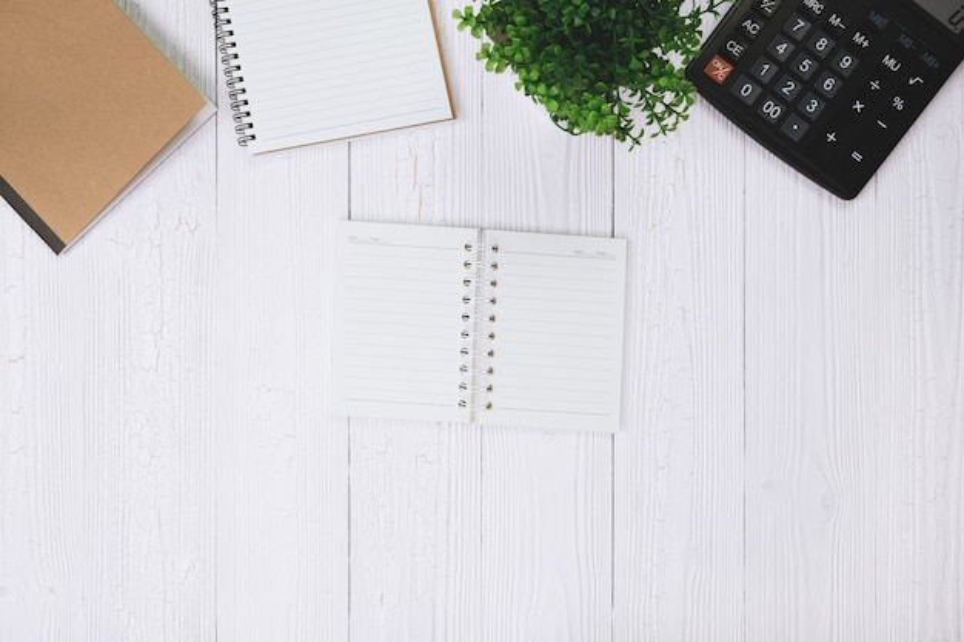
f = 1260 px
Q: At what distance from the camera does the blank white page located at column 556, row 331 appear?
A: 79.1 cm.
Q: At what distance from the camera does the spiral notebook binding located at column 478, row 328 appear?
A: 79.2 cm.
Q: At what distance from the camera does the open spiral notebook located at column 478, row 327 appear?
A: 79.2 cm.
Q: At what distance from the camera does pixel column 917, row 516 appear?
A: 79.8 cm.
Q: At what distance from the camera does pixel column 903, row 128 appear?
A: 77.8 cm.
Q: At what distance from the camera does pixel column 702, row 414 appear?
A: 79.8 cm.
